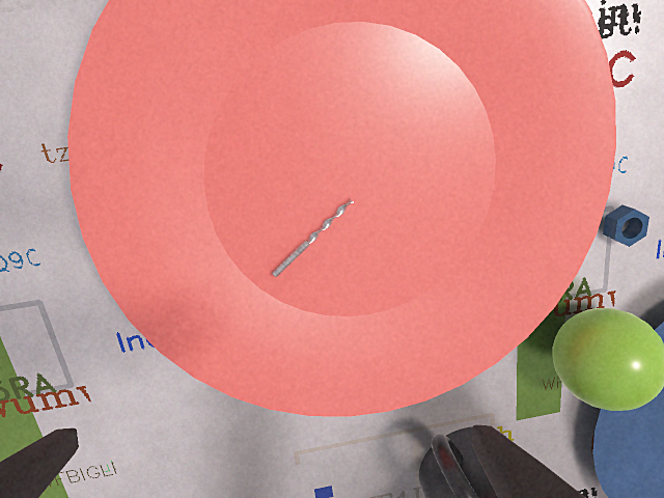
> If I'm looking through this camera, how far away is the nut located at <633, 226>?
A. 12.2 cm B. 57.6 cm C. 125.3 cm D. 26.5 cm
D
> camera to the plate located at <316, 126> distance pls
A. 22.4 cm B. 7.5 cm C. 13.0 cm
A
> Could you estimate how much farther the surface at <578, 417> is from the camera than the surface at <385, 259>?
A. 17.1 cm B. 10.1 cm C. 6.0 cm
C
